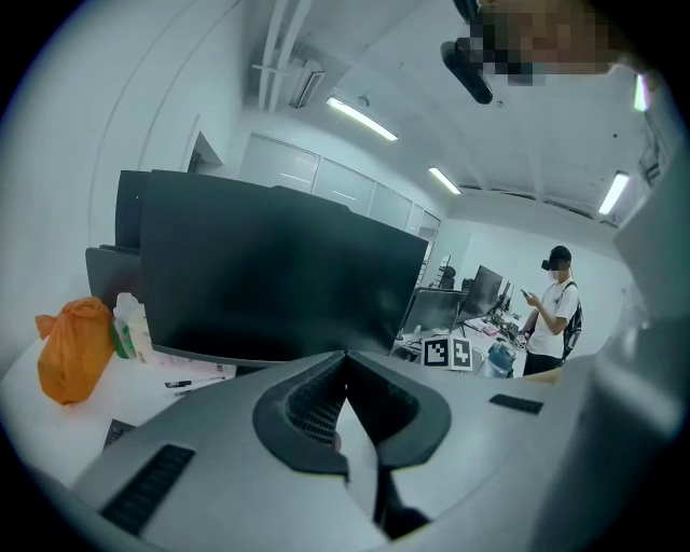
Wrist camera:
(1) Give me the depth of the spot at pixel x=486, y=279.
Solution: 855 millimeters
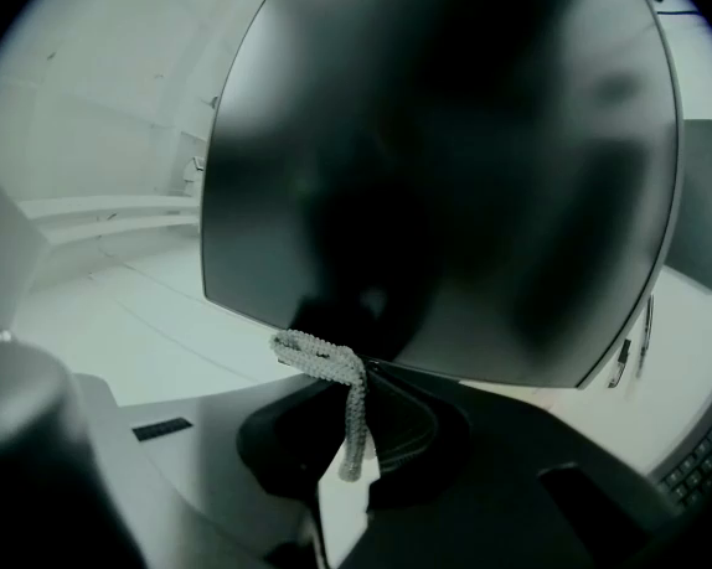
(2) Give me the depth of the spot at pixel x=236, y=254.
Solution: 78 millimeters
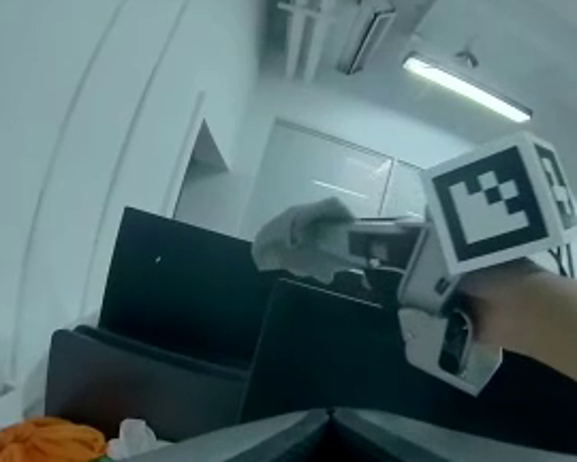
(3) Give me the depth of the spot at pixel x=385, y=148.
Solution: 2910 millimeters
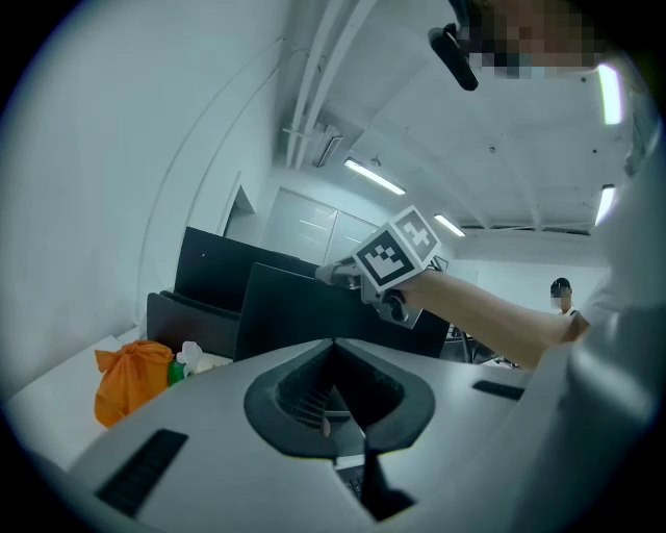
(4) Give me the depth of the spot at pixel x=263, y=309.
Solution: 276 millimeters
